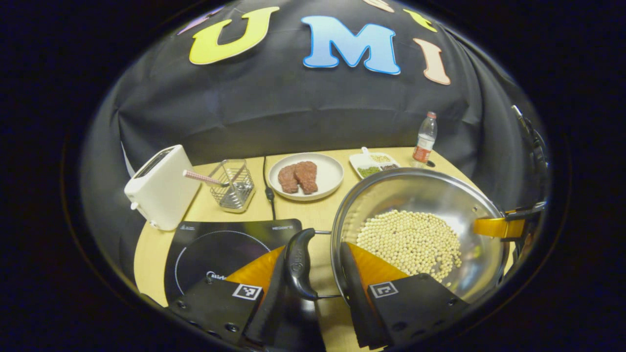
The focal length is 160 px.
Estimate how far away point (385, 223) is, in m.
0.212
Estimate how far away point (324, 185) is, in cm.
39.3
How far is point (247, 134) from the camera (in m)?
0.496
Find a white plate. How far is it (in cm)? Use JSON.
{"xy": [329, 177], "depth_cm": 41.8}
